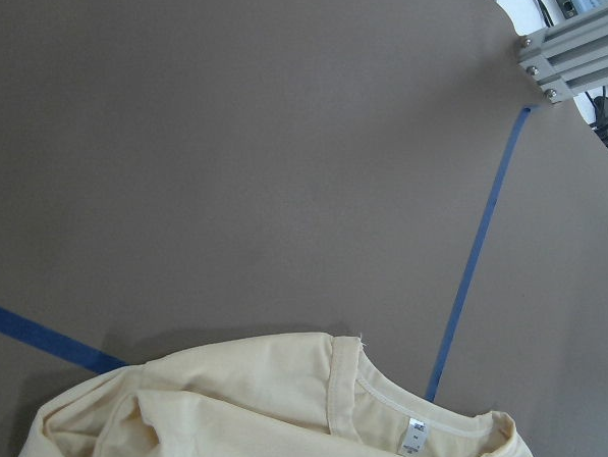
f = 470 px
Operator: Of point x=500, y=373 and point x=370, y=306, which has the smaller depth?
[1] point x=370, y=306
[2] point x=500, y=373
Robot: [1]
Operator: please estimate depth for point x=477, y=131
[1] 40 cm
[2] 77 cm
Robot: [1]
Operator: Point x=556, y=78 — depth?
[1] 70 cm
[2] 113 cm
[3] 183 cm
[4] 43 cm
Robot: [4]
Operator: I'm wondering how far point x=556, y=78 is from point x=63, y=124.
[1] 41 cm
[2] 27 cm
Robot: [1]
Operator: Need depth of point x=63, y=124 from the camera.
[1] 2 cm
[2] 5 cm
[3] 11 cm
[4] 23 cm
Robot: [4]
